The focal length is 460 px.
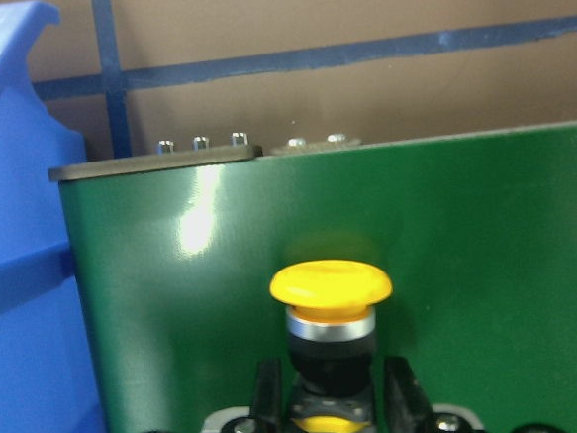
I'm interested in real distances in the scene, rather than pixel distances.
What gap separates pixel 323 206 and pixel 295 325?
0.04 m

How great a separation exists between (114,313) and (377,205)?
10.8 cm

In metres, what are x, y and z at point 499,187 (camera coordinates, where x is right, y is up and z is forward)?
(0.071, 0.010, 0.153)

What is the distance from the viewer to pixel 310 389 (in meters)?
0.14

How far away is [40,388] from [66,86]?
14.4 cm

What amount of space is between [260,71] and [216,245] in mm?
99

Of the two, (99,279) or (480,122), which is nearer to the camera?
(99,279)

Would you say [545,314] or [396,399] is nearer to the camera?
[396,399]

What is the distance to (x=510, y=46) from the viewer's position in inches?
8.24

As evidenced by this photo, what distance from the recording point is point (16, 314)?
0.532 feet

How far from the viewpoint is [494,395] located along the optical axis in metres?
0.16

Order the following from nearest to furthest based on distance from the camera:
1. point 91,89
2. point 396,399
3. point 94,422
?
point 396,399
point 94,422
point 91,89

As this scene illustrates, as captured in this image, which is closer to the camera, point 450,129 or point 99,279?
point 99,279

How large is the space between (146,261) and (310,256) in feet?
0.20

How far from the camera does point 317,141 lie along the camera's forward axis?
22.5 cm

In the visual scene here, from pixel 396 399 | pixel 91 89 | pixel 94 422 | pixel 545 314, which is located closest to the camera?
pixel 396 399

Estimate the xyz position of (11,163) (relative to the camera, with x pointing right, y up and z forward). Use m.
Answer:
(-0.102, 0.019, 0.170)

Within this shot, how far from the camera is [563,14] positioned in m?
0.20

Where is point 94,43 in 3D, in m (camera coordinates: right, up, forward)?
(-0.096, 0.086, 0.229)

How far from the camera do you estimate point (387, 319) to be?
0.16 m

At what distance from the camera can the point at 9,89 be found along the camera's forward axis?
0.556 feet

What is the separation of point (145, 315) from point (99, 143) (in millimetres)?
105

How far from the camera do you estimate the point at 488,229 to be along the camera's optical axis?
155 millimetres
